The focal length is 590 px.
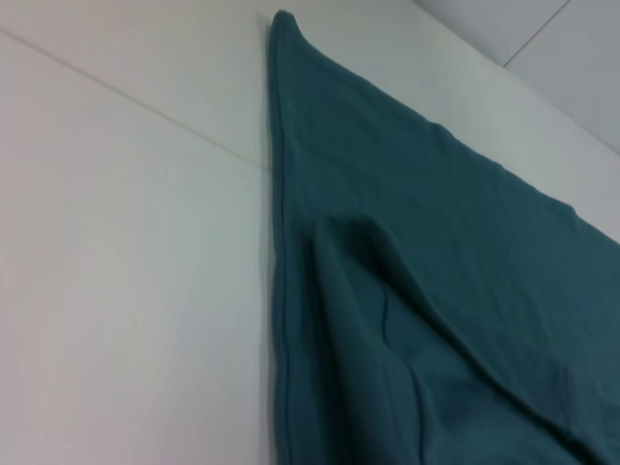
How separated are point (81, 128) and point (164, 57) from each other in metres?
0.10

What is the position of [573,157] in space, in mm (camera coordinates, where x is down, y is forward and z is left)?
(-110, 828, -374)

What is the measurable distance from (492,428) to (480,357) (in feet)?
0.14

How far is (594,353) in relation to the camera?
0.44 metres

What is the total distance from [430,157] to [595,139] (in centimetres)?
67.0

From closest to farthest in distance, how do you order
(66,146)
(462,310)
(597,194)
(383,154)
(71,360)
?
(71,360)
(66,146)
(462,310)
(383,154)
(597,194)

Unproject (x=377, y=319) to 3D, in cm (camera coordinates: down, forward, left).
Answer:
(4.2, 29.6, -3.7)

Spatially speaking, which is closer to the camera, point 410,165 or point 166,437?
point 166,437

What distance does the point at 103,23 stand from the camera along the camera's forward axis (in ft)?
1.07

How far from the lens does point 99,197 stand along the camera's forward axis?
9.57 inches

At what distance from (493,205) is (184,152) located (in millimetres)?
312

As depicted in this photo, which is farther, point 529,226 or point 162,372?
point 529,226

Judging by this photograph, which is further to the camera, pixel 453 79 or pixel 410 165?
pixel 453 79

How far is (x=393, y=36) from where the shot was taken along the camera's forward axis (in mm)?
672

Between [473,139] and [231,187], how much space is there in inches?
14.74

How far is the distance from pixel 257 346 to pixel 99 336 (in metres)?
0.07

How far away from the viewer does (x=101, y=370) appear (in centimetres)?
19.5

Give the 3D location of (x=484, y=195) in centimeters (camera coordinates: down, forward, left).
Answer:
(-3.6, 51.6, -15.8)

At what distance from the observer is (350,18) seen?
0.61 meters

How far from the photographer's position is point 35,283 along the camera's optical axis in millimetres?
201

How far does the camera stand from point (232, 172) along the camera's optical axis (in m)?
0.31

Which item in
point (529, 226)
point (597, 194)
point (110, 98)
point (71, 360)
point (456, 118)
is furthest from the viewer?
point (597, 194)

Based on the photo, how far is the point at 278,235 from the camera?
0.29 metres
